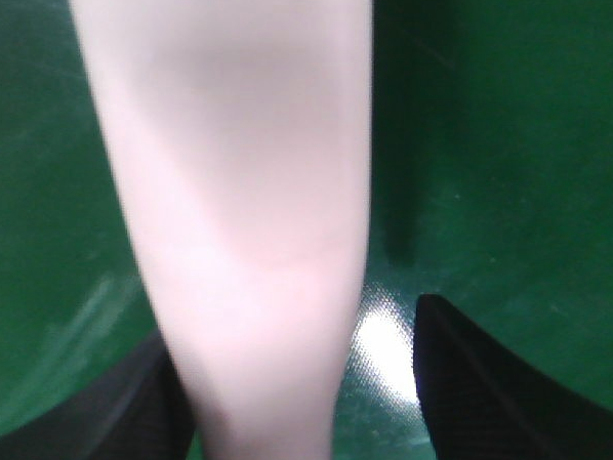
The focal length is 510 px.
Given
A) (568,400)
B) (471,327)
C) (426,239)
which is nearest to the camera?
(568,400)

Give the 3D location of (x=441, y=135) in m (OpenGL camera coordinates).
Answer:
(0.036, 0.025, -0.133)

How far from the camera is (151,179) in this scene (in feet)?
0.257

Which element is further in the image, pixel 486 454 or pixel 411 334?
pixel 411 334

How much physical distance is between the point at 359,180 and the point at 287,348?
32 mm

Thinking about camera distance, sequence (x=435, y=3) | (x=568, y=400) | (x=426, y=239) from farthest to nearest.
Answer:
(x=426, y=239)
(x=435, y=3)
(x=568, y=400)

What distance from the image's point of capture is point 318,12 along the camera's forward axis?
2.77 inches

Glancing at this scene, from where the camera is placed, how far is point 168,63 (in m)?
0.069

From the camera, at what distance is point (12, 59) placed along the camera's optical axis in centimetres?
12.8

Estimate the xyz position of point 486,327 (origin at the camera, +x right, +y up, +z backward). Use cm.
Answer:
(5.6, -3.0, -15.9)

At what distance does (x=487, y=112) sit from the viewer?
5.13 inches

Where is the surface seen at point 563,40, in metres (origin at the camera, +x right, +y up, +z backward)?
(0.063, 0.047, -0.123)

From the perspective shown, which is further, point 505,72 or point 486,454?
point 505,72

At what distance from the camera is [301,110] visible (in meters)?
0.074

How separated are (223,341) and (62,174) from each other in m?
0.084

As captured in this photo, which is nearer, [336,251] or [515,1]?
[336,251]

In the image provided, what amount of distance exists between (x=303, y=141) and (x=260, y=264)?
0.021m

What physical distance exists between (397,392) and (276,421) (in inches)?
3.18

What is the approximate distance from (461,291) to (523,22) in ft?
0.249

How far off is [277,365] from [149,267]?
28mm

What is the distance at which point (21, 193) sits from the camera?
0.473 ft

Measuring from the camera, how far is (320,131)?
0.252 feet

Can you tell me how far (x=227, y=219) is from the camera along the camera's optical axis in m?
0.078
